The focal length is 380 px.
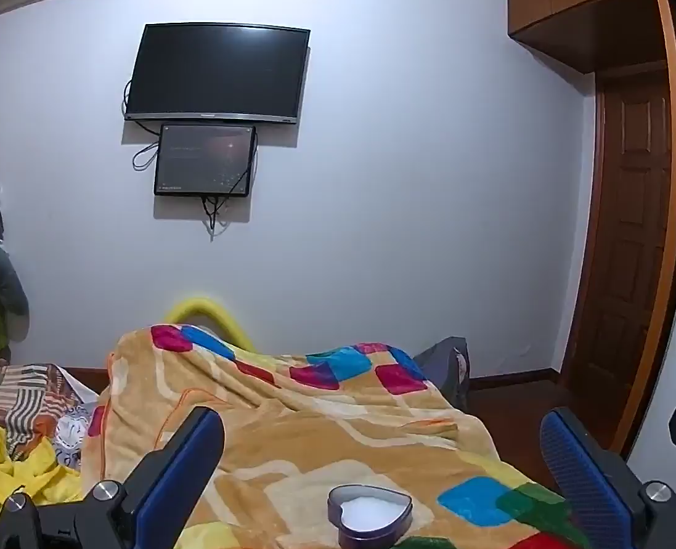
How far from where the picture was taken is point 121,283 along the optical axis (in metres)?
1.440

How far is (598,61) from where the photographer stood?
5.134 ft

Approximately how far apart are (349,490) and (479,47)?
2.025m

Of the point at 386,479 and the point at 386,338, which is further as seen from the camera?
the point at 386,338

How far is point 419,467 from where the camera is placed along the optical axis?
19.42 inches

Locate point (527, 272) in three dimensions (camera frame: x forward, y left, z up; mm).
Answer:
(1937, -1052, 23)

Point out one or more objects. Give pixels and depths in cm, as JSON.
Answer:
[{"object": "colourful blanket", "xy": [289, 430], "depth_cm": 54.4}, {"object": "open purple heart-shaped tin", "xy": [369, 519], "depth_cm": 36.4}, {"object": "TV", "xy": [218, 73], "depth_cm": 132.3}]

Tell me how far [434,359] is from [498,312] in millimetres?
549

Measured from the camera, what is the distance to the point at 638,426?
3.071 ft

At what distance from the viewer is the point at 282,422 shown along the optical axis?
0.561 m

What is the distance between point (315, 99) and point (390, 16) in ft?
1.928

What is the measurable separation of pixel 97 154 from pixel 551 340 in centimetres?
265.9

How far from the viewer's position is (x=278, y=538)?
346mm

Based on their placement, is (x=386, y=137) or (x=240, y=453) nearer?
(x=240, y=453)

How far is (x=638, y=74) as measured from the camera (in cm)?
140.4

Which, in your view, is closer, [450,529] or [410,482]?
[450,529]

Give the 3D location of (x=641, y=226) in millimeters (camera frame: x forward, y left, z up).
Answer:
(1508, -1565, 290)

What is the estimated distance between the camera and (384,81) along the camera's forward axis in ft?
5.120
